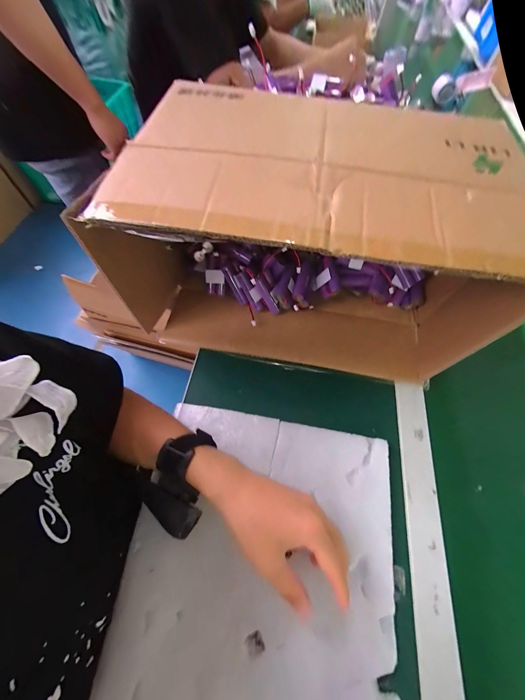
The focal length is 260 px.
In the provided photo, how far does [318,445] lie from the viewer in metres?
0.327

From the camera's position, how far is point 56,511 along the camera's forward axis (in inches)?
7.70

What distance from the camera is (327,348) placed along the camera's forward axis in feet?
1.398

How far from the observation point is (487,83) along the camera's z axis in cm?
81.8

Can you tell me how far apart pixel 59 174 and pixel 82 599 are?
0.921m

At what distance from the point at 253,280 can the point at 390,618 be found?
1.326 ft

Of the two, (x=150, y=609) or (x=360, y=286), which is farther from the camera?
(x=360, y=286)

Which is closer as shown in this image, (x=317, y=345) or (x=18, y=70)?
(x=317, y=345)

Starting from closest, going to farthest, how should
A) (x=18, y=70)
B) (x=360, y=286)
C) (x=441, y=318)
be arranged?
(x=441, y=318) < (x=360, y=286) < (x=18, y=70)

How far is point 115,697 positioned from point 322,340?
1.429 ft

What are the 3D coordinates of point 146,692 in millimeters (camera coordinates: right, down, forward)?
(-101, 298, 223)

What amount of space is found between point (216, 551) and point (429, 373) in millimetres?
344

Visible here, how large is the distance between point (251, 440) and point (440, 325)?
0.315 meters

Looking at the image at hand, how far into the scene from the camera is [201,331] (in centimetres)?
39.9

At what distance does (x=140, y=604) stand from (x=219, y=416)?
0.632 ft

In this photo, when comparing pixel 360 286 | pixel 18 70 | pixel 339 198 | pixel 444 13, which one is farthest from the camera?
pixel 444 13

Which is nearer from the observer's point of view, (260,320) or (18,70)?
(260,320)

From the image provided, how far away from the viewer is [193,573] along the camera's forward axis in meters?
0.264

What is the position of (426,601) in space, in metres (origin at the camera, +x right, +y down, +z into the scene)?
(0.174, 0.267, 0.273)

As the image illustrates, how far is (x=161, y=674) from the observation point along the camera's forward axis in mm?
230

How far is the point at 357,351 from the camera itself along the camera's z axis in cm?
43.4

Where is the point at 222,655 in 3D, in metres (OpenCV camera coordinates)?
(-0.037, 0.288, 0.242)

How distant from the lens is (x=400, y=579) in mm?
277
